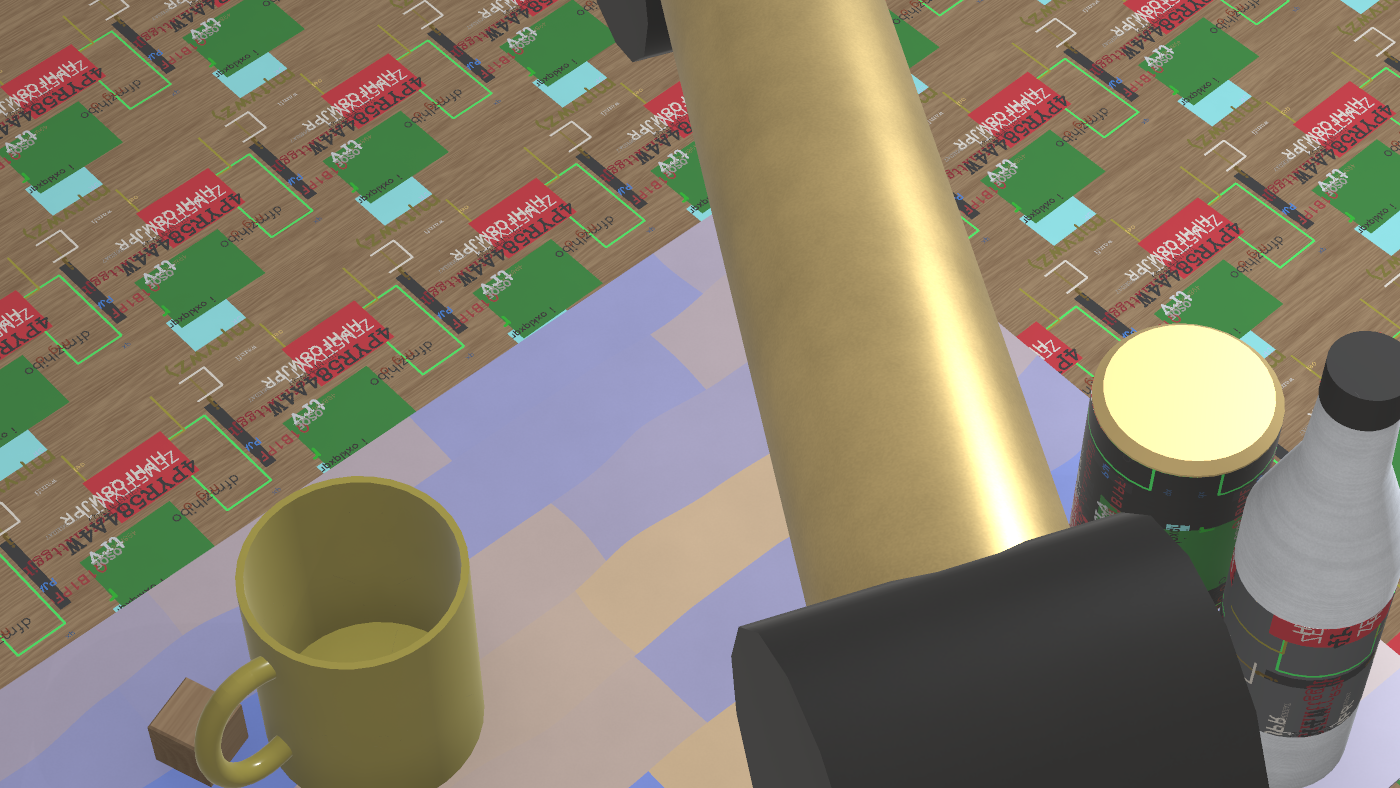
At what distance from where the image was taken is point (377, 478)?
3.858 ft

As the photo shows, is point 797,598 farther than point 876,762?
Yes

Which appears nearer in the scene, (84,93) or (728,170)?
(728,170)

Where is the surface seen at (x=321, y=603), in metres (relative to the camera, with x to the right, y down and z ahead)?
(-0.150, 0.083, 1.229)

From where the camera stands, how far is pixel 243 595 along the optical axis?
1143 millimetres

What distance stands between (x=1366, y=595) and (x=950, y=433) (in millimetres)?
407

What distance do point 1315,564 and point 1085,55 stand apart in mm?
1489

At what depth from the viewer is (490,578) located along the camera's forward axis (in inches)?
49.95

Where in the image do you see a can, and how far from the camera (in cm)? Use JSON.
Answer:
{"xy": [1180, 438], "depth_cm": 117.5}

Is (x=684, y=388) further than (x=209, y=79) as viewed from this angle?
No

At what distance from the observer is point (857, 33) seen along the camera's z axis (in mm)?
892

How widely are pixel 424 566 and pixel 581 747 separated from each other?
9.5 centimetres

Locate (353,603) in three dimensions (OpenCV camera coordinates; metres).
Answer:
(-0.139, 0.084, 1.238)

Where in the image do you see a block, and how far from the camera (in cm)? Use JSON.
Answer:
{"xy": [182, 727], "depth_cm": 119.5}

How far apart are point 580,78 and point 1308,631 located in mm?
1481

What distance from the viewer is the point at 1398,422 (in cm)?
105.4

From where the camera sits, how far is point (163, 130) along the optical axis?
2.490 meters

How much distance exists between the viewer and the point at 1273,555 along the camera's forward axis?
1.102m

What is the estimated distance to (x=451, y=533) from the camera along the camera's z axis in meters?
1.164
